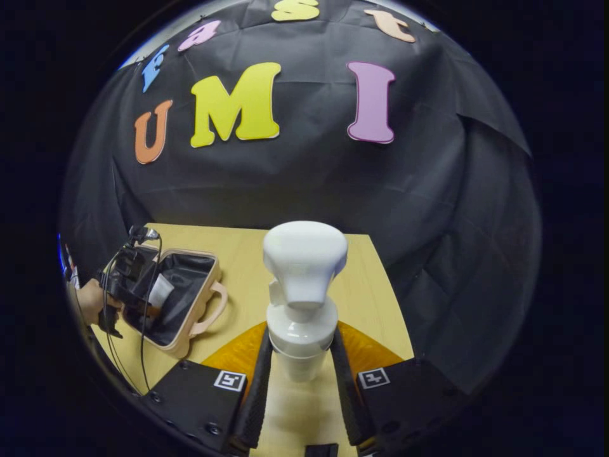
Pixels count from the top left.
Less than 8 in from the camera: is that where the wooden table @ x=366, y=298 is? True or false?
false
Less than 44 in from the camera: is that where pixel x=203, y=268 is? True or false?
true
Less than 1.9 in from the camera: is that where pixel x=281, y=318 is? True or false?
false
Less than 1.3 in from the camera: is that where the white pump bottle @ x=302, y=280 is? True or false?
false
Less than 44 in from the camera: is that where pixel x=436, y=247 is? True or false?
true
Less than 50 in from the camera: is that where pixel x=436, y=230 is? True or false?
true
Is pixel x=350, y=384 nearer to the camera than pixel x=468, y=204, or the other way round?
The nearer one is pixel x=350, y=384.
